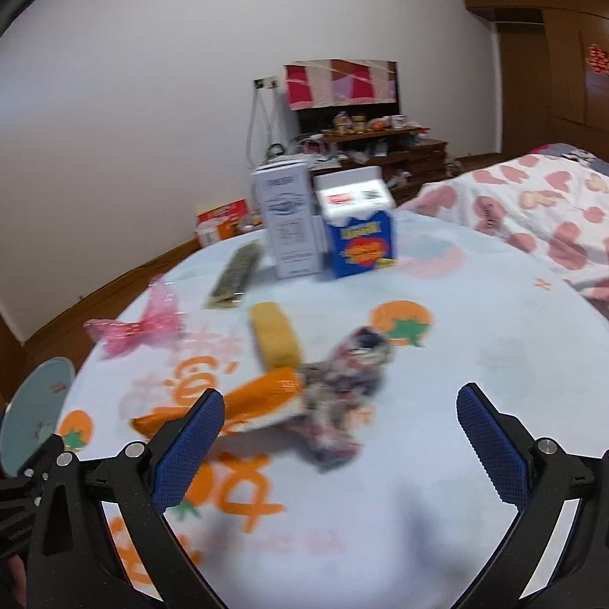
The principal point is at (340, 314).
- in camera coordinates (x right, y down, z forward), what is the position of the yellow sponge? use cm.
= (-4.7, 2.8, 22.3)
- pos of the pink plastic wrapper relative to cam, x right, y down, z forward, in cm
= (-18.8, 2.0, 26.7)
